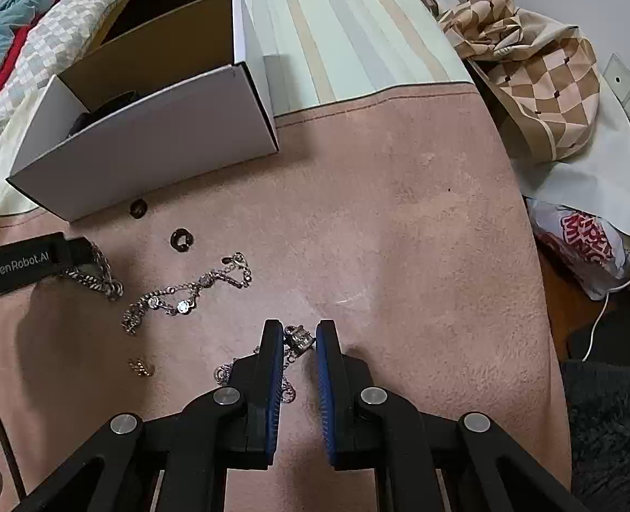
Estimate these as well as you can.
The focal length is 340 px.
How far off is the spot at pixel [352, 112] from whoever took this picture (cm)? About 20.2 cm.
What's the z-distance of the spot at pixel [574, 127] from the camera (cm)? About 39.9 cm.
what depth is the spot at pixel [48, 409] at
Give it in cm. About 15.7 cm.
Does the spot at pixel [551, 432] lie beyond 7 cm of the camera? Yes.
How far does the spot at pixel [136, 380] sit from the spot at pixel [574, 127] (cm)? About 64.1 cm.
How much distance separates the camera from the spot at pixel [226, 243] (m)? About 0.180 m.
